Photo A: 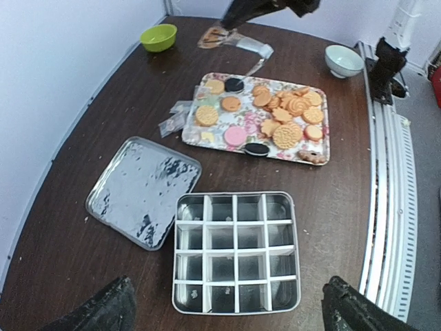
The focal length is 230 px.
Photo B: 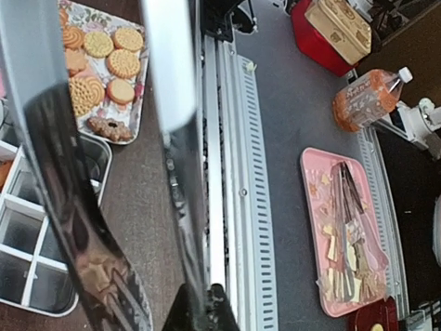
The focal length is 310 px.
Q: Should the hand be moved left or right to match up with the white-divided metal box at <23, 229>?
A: left
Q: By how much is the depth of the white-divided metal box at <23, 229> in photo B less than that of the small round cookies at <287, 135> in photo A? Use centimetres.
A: 15.3
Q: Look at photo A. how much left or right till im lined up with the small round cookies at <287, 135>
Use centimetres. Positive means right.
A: 11.1
